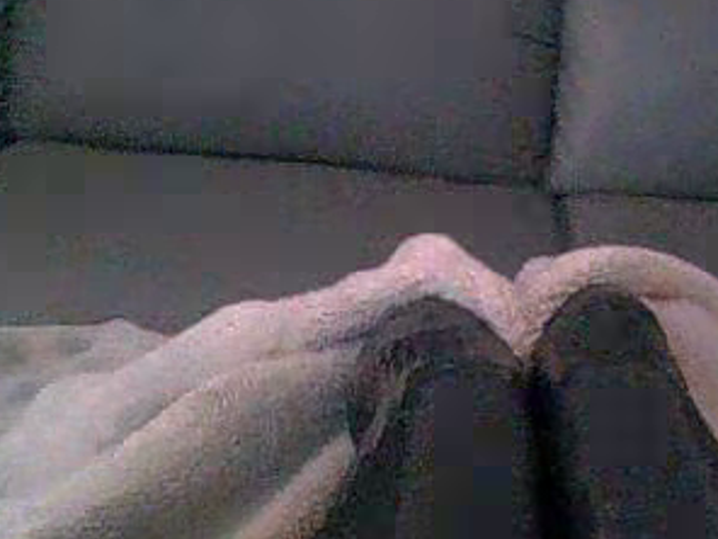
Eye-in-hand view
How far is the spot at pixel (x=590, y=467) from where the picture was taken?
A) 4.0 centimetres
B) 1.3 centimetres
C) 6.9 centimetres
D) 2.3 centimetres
C) 6.9 centimetres
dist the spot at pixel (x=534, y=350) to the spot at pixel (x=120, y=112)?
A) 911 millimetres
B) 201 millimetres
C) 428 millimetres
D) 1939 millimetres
A) 911 millimetres
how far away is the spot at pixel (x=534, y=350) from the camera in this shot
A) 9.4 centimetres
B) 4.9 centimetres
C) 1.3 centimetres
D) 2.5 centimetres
A) 9.4 centimetres
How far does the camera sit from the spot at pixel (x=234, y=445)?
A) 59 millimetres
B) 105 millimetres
B) 105 millimetres
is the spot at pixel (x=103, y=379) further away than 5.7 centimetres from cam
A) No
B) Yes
B) Yes
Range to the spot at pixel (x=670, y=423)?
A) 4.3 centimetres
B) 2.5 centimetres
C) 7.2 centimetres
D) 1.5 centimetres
C) 7.2 centimetres
